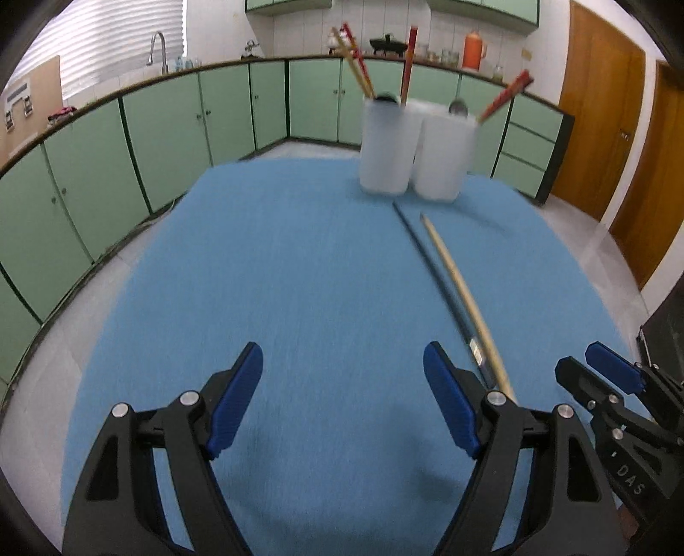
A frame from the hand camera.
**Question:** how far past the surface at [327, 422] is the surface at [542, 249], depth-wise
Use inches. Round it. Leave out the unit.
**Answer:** 5

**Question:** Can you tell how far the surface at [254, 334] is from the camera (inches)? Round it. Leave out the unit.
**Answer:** 7

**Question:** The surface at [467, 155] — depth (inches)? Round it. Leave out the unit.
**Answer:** 11

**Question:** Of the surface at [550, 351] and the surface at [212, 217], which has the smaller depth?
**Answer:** surface at [550, 351]

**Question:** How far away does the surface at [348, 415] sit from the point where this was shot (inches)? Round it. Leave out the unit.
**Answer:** 6

